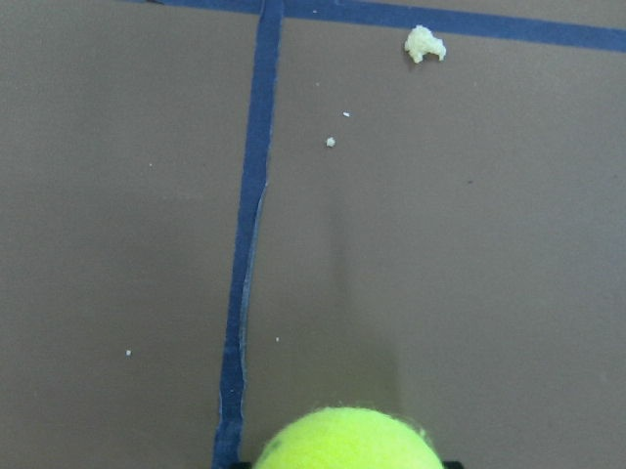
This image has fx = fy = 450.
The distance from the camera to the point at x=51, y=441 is 168 mm.
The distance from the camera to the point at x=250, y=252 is 177 mm.
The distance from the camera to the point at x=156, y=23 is 183 mm.
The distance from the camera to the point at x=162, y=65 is 182 mm.
